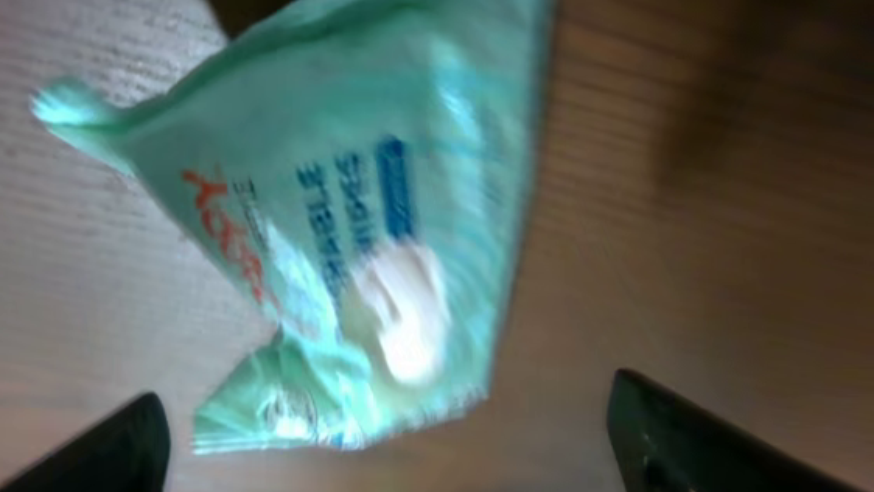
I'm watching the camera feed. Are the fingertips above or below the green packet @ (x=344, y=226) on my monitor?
below
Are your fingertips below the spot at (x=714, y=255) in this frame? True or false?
true
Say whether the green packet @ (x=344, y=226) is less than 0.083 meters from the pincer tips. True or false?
true
